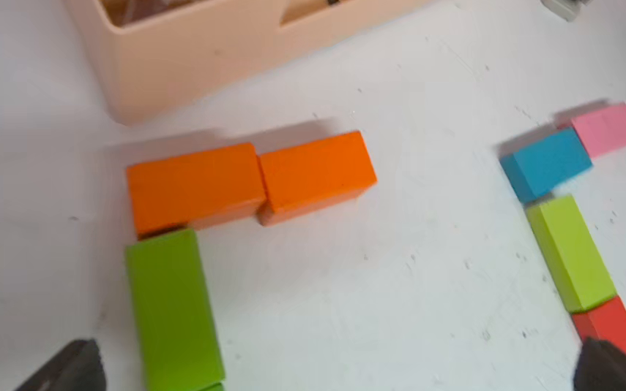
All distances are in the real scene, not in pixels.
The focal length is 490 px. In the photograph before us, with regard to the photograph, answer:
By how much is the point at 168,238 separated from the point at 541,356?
0.694 feet

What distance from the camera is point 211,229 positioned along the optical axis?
9.99 inches

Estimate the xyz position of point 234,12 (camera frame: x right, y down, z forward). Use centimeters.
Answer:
(-3.3, -7.3, 20.0)

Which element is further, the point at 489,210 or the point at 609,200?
the point at 609,200

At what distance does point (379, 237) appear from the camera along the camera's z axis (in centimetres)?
27.9

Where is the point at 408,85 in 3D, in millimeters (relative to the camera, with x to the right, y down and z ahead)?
(63, -68, 311)

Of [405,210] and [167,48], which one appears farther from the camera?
[405,210]

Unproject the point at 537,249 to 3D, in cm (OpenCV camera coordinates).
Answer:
(13.8, 2.9, 30.8)

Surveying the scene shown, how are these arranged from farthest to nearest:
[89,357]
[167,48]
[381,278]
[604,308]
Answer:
[604,308]
[381,278]
[167,48]
[89,357]

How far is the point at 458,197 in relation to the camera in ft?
0.986

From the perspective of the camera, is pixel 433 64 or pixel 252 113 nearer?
pixel 252 113

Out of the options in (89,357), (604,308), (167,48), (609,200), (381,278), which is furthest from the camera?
(609,200)

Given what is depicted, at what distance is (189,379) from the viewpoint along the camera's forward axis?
0.210m

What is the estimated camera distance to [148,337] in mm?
209

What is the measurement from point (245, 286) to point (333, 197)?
2.29 inches

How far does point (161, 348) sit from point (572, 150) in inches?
10.45

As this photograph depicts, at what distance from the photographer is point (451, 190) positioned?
0.300m

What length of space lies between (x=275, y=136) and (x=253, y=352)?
0.335 ft

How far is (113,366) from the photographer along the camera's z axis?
229 mm

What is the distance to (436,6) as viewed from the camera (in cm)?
33.7

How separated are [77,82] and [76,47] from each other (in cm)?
2.0

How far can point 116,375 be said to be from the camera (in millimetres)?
229

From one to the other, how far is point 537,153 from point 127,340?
0.820 feet
